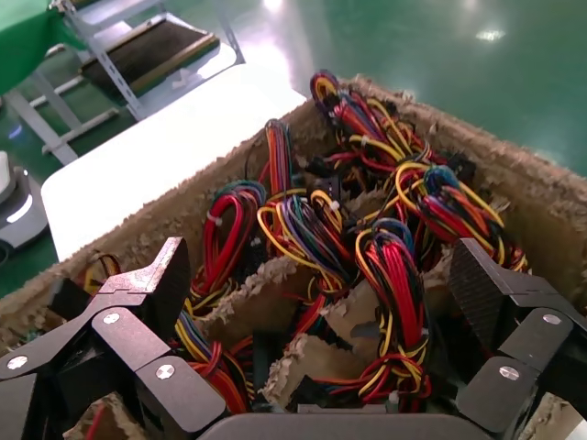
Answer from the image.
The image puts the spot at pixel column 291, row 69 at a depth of 2.22m.
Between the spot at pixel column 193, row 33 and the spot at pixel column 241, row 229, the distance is 1.67m.
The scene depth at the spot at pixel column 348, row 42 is 2.22m.
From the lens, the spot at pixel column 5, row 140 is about 2.57m away.
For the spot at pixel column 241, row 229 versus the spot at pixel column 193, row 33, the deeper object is the spot at pixel column 193, row 33.
